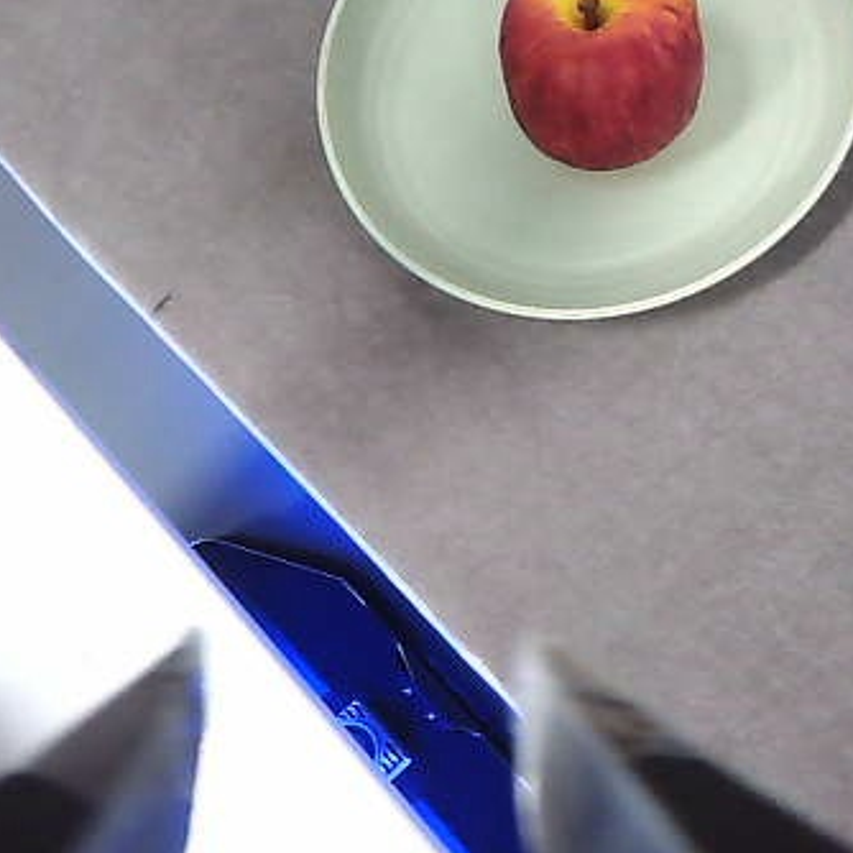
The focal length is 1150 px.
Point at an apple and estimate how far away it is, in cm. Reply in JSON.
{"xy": [598, 24], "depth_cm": 37.5}
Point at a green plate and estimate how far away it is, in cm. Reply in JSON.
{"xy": [514, 231], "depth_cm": 43.6}
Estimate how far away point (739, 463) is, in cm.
39.9
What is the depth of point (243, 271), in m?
0.46
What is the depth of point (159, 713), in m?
0.11
